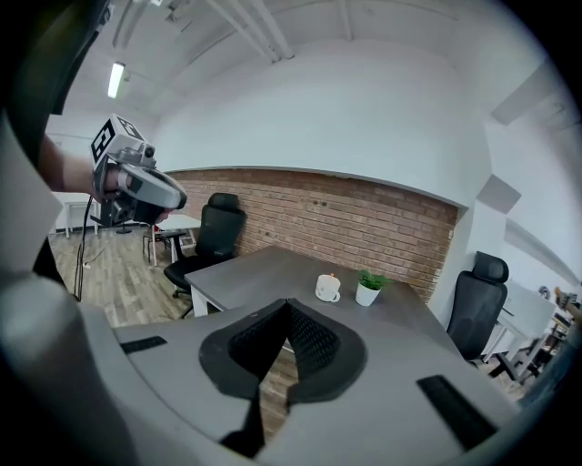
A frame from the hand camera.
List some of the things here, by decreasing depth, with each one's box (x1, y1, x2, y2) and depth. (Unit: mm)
white table: [152, 214, 201, 267], 1358 mm
black office chair: [164, 193, 246, 294], 1319 mm
white ceramic mug: [316, 275, 341, 302], 551 mm
potted green plant: [356, 270, 392, 307], 551 mm

